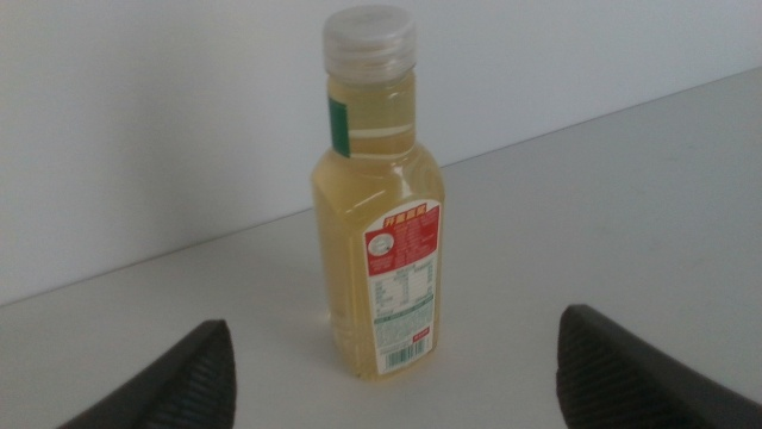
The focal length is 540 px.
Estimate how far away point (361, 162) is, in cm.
24.1
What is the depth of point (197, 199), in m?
0.415
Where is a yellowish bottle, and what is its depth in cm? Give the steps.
Pixel: (376, 178)
Edges: (313, 200), (440, 181)
Size in pixels = sqrt((440 - 313)^2 + (200 - 181)^2) = 128 px
True size: about 6.2 cm
Depth = focal length * true size / size in pixels = 540 * 6.2 / 128 = 26.2 cm
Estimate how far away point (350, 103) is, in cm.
22.5
